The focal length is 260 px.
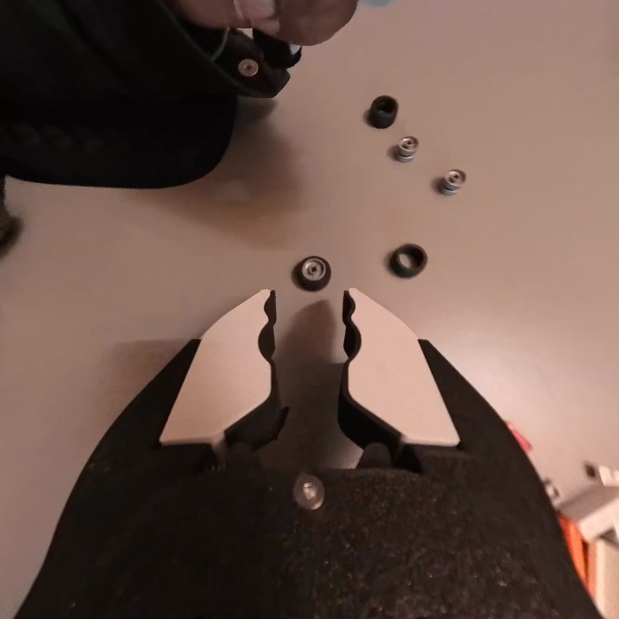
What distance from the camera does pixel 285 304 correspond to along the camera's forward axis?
0.161 m

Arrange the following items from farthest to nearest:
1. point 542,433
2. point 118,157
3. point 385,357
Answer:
point 118,157
point 542,433
point 385,357

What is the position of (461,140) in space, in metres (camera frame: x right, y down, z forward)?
(0.109, -0.121, 0.187)

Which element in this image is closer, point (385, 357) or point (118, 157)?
point (385, 357)

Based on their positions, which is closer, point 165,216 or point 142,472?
point 142,472

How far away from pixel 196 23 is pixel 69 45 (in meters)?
0.067

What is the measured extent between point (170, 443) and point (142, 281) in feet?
0.453

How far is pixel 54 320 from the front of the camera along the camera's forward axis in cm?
16.2

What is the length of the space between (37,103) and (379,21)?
26.2cm

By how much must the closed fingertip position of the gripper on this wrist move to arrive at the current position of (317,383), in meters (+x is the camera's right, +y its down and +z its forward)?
(0.004, 0.051, 0.004)

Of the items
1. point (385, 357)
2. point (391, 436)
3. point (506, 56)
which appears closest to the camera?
point (391, 436)

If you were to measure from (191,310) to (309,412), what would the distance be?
0.309 ft

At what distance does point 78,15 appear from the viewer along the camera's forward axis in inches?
4.66

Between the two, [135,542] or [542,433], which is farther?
[542,433]

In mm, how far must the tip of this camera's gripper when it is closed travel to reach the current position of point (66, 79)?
180

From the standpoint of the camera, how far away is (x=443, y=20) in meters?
0.217

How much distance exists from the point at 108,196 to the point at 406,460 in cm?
23.5

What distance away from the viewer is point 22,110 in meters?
0.171

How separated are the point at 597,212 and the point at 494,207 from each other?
6.5 cm

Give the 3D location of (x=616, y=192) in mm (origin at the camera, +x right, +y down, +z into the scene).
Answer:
(204, -78, 173)

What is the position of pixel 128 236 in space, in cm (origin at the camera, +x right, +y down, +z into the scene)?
(-12.2, -4.9, 17.5)

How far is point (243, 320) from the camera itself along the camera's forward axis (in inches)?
4.04

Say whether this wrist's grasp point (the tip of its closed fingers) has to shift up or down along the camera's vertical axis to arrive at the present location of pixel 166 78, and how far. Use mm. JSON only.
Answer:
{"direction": "up", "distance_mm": 122}

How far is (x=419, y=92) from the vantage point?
19.9 centimetres

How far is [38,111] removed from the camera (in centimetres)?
17.2

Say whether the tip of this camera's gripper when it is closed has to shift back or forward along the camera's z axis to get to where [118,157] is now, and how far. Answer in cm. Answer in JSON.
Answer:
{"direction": "forward", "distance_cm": 3.2}

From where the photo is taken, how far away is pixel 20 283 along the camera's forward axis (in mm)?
169
